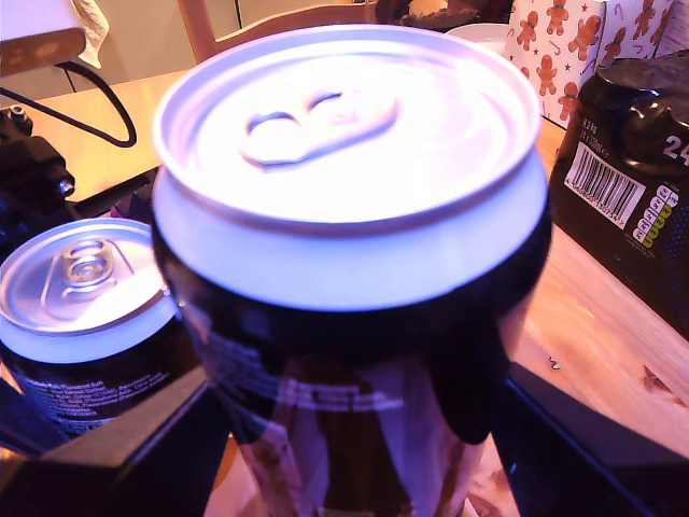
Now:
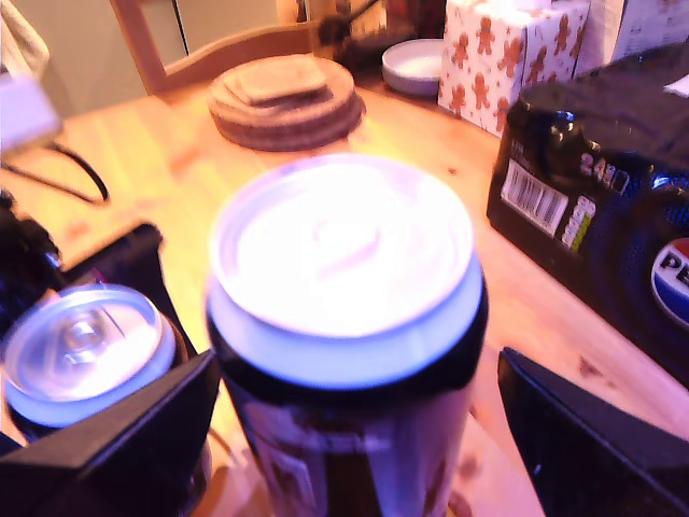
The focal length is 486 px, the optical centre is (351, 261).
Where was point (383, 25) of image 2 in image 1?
[444, 6]
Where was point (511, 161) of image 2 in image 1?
[581, 143]
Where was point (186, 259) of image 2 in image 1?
hidden
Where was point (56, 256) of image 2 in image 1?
[70, 187]
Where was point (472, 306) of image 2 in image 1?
moved
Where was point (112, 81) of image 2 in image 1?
[167, 60]
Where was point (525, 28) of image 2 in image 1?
[605, 5]
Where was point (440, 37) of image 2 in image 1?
[505, 20]
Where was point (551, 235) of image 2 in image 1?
[620, 229]
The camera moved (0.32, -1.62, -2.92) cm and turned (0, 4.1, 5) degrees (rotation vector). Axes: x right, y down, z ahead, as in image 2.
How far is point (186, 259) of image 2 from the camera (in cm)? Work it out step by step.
Same point in image 1: hidden, so can't triangulate
Estimated depth: about 43.7 cm
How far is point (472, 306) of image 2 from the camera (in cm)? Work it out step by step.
Same point in image 1: it moved, so can't triangulate
Estimated depth: about 9.6 cm
